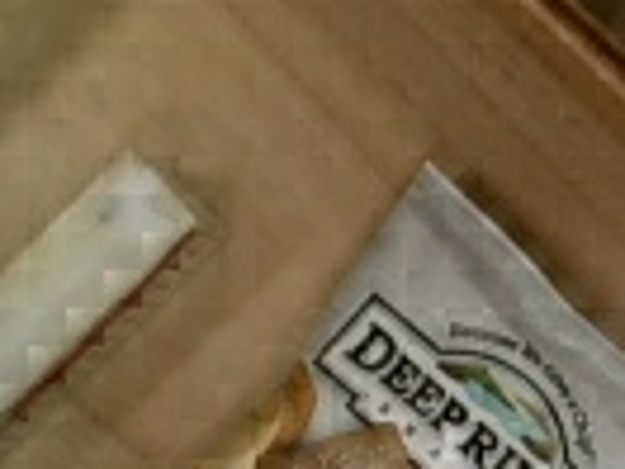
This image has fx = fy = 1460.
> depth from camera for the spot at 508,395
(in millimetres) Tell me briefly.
Relative to the camera, the spot at 508,395 sits at a depth of 407 millimetres.
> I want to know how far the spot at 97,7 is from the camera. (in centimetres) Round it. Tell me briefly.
The estimated depth of the spot at 97,7 from the camera is 49 centimetres.
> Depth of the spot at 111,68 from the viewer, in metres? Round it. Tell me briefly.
In this image, the depth of the spot at 111,68 is roughly 0.48 metres.
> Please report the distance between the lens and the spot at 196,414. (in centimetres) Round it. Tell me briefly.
The distance between the lens and the spot at 196,414 is 46 centimetres.
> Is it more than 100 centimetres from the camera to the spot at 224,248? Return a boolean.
false
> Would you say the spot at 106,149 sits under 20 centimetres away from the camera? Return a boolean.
false
